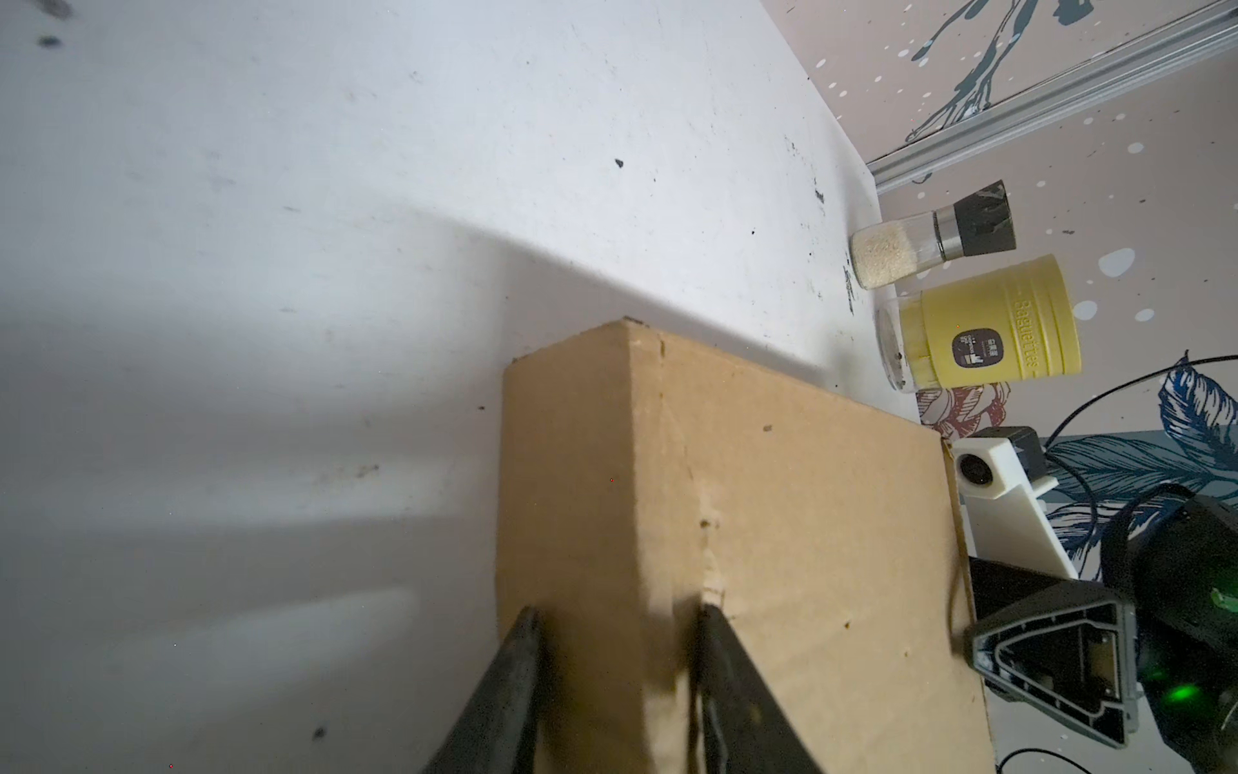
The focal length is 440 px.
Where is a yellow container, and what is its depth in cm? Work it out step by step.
Location: (986, 329)
Edges: (964, 280), (989, 382)
Apparent size = √((989 − 964)² + (382 − 280)²) = 105 px
Physical size ≈ 10.4 cm
Depth = focal length × physical size / apparent size = 440 × 10.4 / 105 = 43.6 cm
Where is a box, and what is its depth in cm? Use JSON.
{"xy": [694, 479], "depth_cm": 9.9}
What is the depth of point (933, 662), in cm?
19.6
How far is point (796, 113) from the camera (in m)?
0.403
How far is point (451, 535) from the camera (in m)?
0.104
